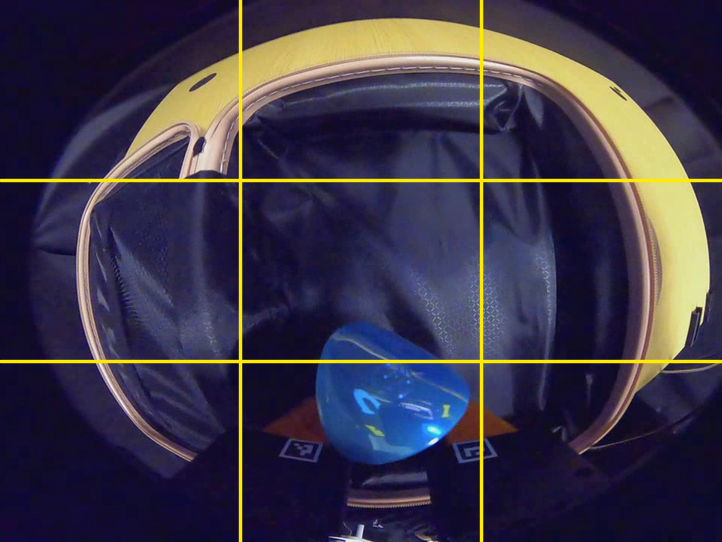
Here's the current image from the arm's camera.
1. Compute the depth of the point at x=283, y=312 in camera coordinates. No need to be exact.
0.14 m
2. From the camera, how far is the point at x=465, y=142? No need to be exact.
0.13 m
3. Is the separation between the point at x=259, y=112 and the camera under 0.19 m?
Yes
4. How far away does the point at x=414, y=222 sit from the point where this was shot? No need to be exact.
0.14 m
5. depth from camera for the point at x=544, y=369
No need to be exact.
0.12 m
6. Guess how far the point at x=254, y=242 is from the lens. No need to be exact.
0.13 m
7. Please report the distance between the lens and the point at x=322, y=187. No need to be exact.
0.14 m
